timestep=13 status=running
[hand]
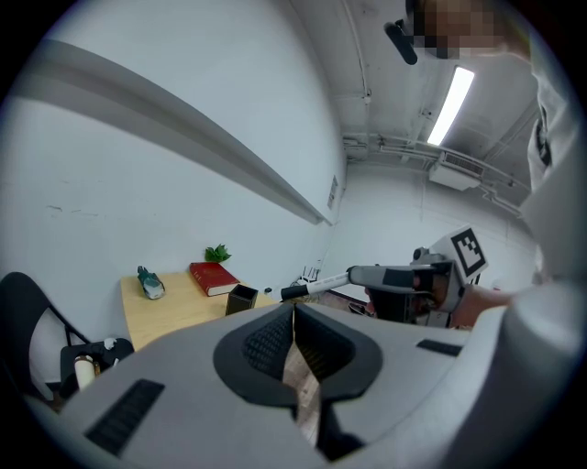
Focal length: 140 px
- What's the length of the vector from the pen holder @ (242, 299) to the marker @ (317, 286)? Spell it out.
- Thirty-six centimetres.
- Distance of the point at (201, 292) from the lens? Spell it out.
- Fifty-five centimetres.
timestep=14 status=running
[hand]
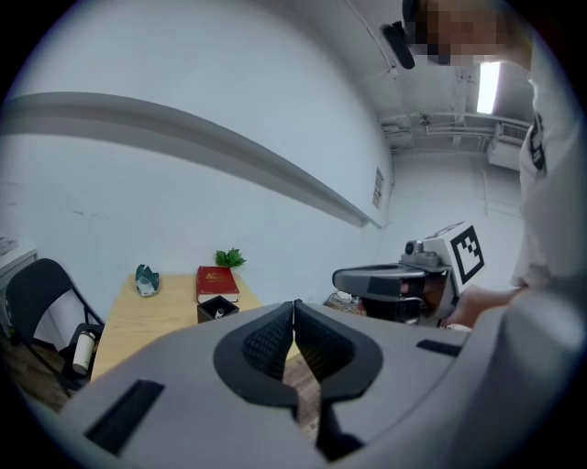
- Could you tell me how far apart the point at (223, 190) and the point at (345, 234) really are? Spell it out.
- One hundred forty-eight centimetres.
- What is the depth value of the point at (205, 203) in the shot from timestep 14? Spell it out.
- Sixty-six centimetres.
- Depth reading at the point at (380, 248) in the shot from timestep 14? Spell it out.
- Two hundred thirty centimetres.
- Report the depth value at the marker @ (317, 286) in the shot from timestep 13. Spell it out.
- Nineteen centimetres.
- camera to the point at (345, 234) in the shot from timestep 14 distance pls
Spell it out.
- One hundred seventy-one centimetres.
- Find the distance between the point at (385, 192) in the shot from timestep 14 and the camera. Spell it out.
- Two hundred eleven centimetres.
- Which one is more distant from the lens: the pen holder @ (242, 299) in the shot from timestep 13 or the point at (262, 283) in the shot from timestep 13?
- The point at (262, 283) in the shot from timestep 13.
